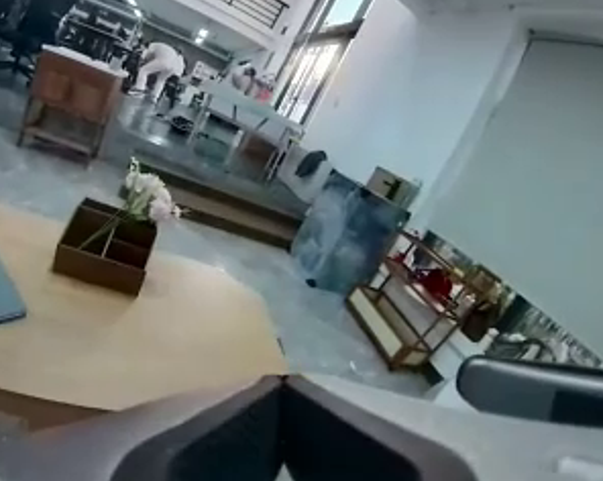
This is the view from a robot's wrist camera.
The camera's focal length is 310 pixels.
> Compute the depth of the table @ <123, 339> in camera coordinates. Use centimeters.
I'd estimate 49.8 cm.
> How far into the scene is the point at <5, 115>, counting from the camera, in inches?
Its depth is about 66.9 in.
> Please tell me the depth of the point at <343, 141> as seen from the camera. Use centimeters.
That's 312.2 cm.
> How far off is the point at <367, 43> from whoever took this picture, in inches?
It's roughly 123.8 in from the lens.
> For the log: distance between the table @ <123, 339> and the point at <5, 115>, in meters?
My estimate is 2.639 m.
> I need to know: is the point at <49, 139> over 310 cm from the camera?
No.
